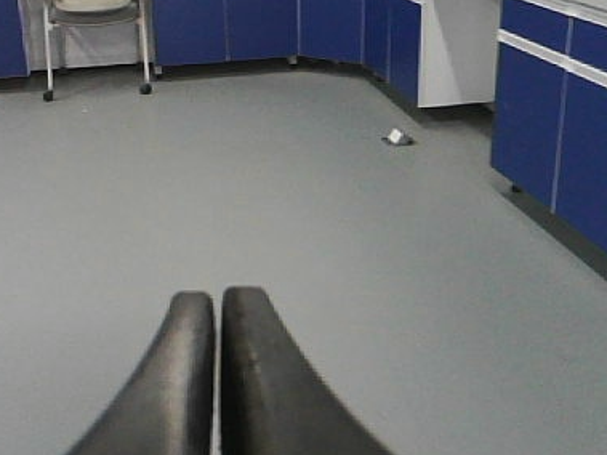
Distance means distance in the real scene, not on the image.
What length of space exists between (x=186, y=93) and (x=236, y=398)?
3.864 m

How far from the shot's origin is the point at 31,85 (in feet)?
13.258

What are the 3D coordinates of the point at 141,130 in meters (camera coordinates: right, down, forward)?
(-0.697, -0.417, 3.350)

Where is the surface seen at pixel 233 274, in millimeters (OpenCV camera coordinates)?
(-195, 131, 2212)

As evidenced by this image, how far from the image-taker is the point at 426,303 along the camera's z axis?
2086 millimetres

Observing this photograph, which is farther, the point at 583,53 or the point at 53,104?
the point at 53,104

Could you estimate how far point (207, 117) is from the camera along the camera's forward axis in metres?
3.486

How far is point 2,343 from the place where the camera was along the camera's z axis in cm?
188.6

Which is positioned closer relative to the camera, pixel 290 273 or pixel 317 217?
pixel 290 273

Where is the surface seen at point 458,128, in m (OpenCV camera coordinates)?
(0.638, -0.410, 3.321)

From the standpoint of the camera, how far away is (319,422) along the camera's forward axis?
83 mm

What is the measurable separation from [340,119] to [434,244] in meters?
1.217

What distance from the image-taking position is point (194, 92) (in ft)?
12.743

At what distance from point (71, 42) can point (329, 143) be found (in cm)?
185.6

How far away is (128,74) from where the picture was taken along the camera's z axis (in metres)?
4.256

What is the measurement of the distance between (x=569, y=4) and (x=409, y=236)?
2.577 ft

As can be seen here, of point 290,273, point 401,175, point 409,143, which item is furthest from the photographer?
point 409,143

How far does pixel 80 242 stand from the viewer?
237.8 centimetres

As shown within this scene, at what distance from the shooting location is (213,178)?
2842mm

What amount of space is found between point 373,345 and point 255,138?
1.500 metres

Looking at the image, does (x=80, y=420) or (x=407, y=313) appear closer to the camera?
(x=80, y=420)

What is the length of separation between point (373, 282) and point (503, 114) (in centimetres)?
78.9

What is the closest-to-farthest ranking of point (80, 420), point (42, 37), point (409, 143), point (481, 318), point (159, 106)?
point (80, 420), point (481, 318), point (409, 143), point (159, 106), point (42, 37)
